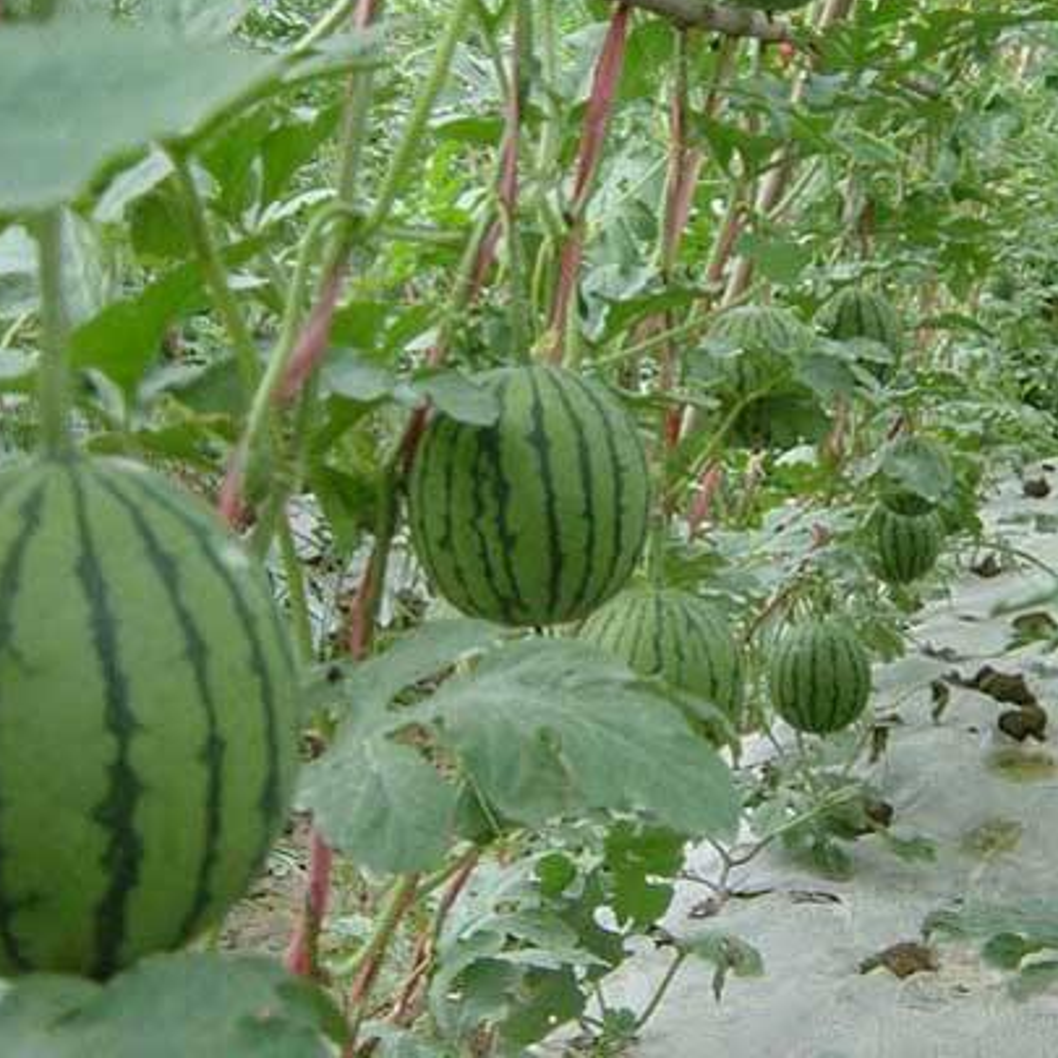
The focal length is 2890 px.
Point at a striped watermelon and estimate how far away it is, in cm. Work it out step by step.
Pixel: (61, 722)
Opposite edges: (3, 973), (118, 466)
Size in the image = sqrt((118 - 3)**2 + (973 - 466)**2) = 520 px
Real size ~ 18.3 cm
Depth = focal length * real size / size in the image = 2890 * 18.3 / 520 = 101.7 cm
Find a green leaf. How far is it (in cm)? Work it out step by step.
Pixel: (581, 740)
Opposite edges: (440, 690), (737, 800)
Size in the image = sqrt((737 - 440)**2 + (800 - 690)**2) = 317 px
Real size ~ 13.4 cm
Depth = focal length * real size / size in the image = 2890 * 13.4 / 317 = 122.2 cm
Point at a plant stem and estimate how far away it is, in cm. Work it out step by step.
Pixel: (53, 340)
Opposite edges: (48, 212), (56, 455)
Size in the image = sqrt((56 - 48)**2 + (455 - 212)**2) = 243 px
Real size ~ 9.0 cm
Depth = focal length * real size / size in the image = 2890 * 9.0 / 243 = 107.0 cm
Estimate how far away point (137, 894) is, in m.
1.030
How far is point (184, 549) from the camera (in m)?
1.063
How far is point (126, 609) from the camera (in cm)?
102.5
